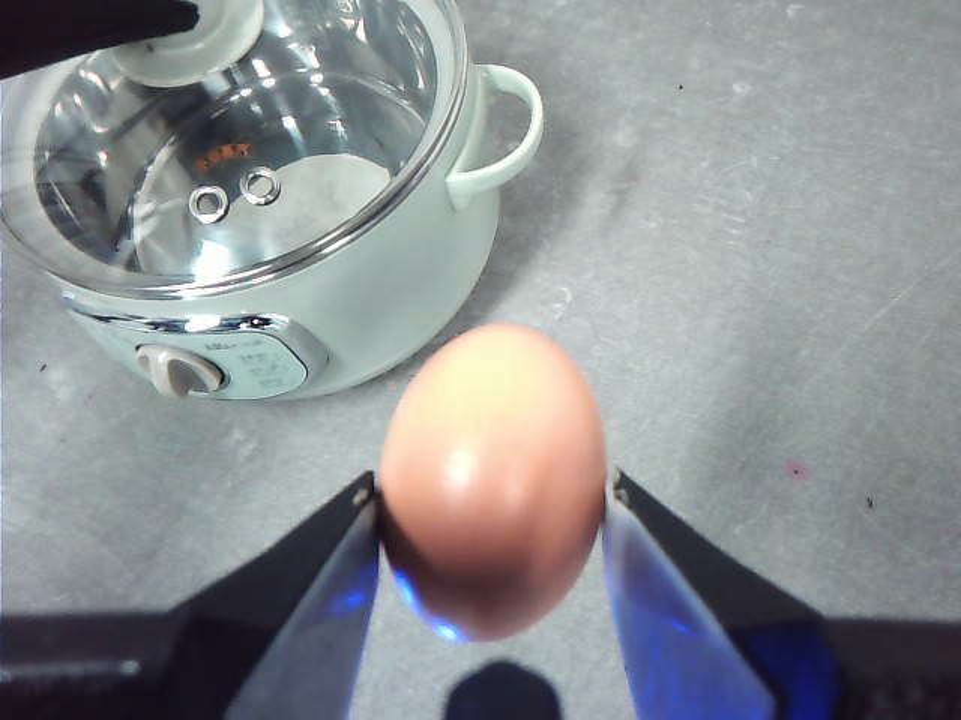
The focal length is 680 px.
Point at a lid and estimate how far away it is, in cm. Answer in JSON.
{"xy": [117, 164], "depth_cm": 40.0}
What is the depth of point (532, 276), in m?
0.425
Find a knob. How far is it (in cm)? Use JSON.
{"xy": [177, 374], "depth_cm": 31.7}
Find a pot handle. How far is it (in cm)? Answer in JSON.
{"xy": [466, 183], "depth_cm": 31.1}
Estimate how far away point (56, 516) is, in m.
0.391
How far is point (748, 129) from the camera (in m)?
0.453
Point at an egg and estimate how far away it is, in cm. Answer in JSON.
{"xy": [496, 458], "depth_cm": 10.6}
